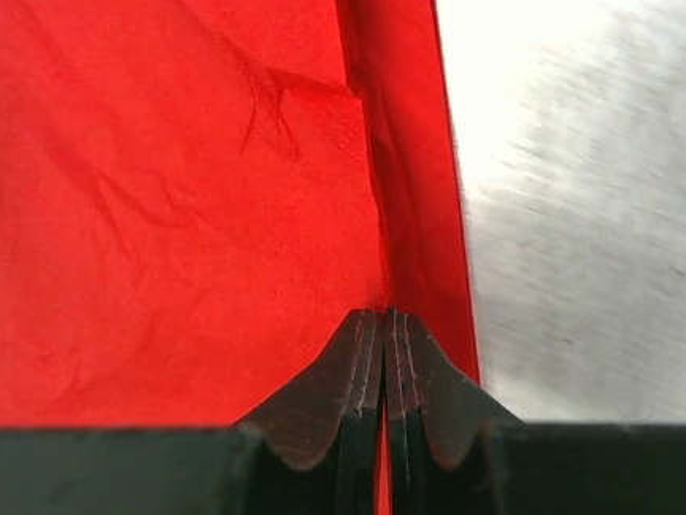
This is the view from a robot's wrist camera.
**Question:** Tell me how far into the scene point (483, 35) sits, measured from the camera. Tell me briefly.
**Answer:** Somewhere near 14.6 cm.

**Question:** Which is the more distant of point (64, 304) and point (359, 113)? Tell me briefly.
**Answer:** It would be point (64, 304).

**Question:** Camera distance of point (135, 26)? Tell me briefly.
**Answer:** Roughly 16.8 cm from the viewpoint.

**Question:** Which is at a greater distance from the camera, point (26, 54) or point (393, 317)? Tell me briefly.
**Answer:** It would be point (26, 54).

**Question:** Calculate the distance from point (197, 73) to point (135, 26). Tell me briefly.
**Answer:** About 2.2 cm.

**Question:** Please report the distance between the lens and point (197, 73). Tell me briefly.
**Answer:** Maybe 16.5 cm.

